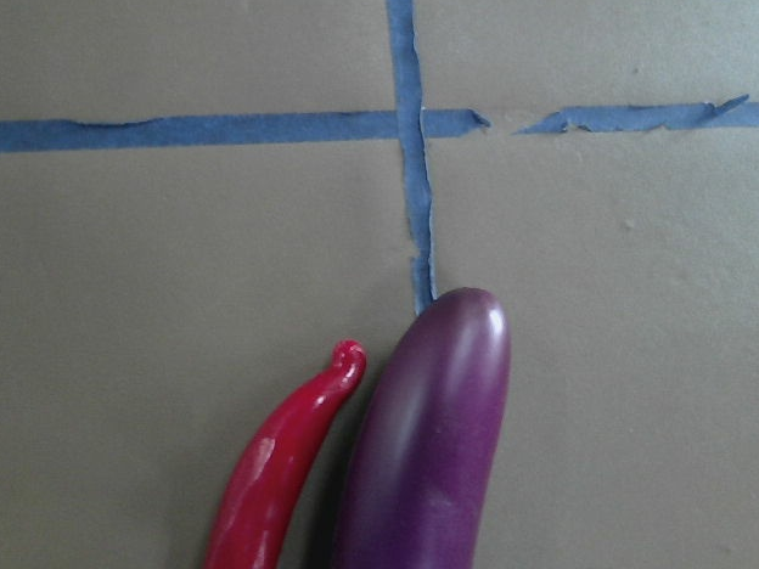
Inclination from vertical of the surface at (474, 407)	76 degrees
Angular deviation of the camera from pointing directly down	12 degrees
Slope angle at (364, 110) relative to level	0 degrees
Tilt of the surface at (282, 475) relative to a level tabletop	10 degrees
